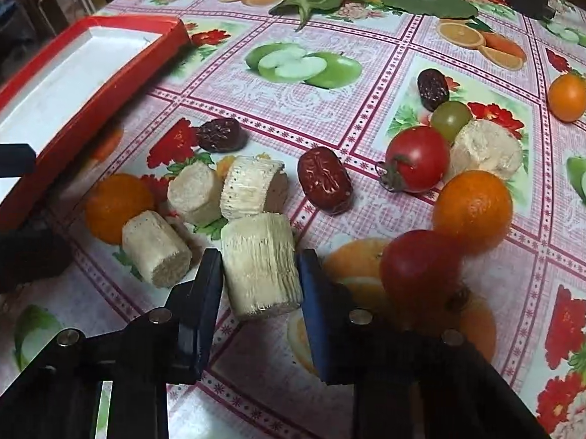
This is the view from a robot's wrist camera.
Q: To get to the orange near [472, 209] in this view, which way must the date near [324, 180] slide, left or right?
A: right
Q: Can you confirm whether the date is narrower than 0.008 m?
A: no
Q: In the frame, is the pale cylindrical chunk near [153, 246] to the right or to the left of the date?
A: left
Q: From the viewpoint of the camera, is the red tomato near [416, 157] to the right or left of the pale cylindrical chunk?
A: right
